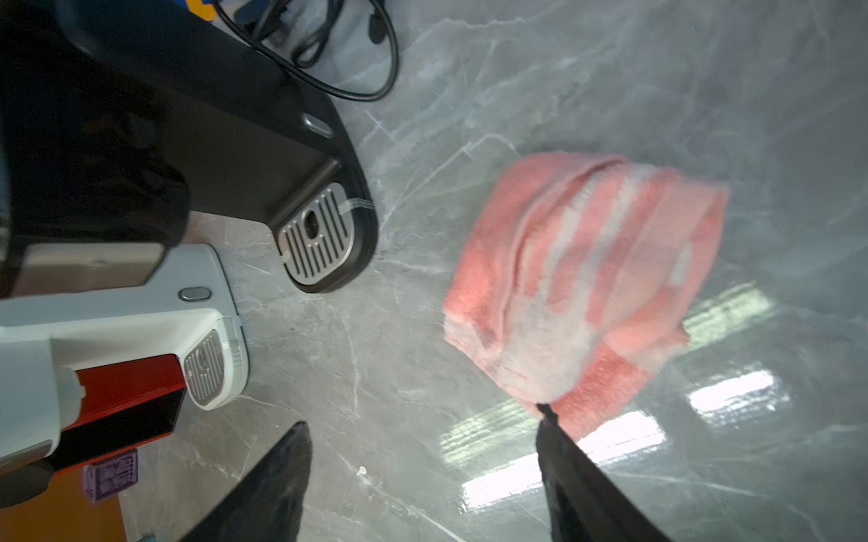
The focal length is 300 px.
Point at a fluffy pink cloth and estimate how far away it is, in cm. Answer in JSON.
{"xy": [592, 247], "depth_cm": 14.5}
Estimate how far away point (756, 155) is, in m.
0.168
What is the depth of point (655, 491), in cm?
19.0
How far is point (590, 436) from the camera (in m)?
0.206
